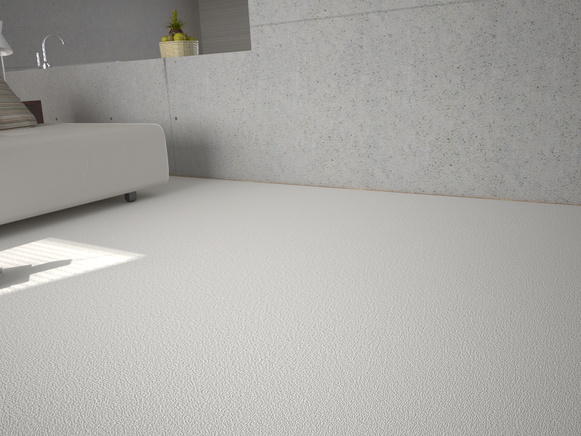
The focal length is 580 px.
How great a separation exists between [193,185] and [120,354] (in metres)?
2.83

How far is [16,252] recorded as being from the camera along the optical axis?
9.91ft

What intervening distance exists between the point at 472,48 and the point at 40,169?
2.65 m

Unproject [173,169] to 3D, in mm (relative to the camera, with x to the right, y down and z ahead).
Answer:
(-1030, -424, 5091)

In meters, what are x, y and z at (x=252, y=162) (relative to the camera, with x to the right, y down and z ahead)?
(-0.30, -0.44, 4.55)

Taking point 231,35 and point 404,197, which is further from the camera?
point 231,35

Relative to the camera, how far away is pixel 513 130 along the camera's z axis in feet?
11.0

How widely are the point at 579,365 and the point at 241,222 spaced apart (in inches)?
81.8

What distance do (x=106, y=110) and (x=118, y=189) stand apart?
1843mm

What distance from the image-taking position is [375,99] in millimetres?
3815

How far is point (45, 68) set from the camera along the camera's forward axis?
5.82 m

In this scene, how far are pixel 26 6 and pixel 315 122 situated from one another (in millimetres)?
5155

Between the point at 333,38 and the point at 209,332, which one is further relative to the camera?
the point at 333,38

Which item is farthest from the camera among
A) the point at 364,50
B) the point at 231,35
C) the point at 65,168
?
the point at 231,35

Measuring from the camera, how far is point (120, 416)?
1.50 metres

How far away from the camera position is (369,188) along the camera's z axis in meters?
4.01

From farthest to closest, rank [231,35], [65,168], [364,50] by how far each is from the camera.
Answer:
[231,35]
[364,50]
[65,168]

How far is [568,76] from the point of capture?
123 inches

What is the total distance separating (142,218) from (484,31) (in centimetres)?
234

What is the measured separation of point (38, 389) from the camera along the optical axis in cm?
166

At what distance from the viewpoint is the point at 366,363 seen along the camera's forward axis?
5.49 feet

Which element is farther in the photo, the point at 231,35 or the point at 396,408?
the point at 231,35

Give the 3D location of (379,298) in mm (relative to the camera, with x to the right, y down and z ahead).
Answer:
(324, 291, 2126)
